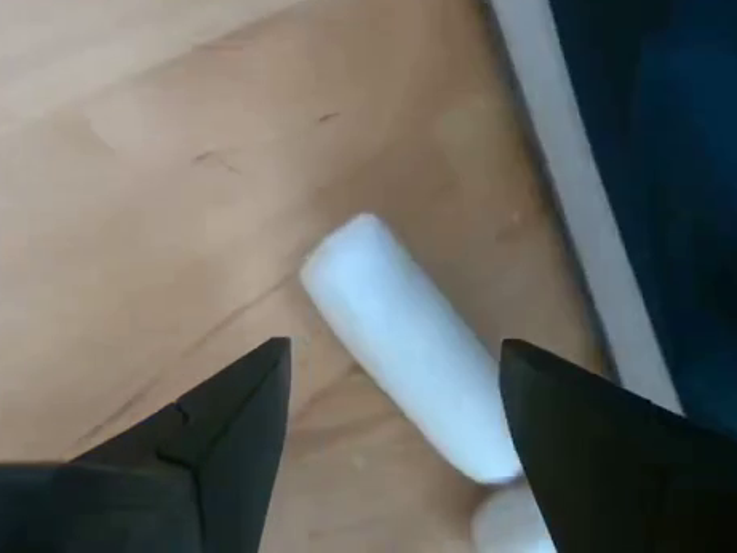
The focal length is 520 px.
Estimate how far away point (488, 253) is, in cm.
16.3
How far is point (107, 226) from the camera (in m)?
0.121
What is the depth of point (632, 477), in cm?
6.5
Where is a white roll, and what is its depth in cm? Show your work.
Location: (397, 323)
Edge pixels: (383, 388), (462, 323)
Span in the image = sqrt((462 - 383)**2 + (388 - 323)**2) = 102 px
Actual span ~ 2.7 cm
Depth = focal length * actual span / span in the image = 520 * 2.7 / 102 = 13.8 cm
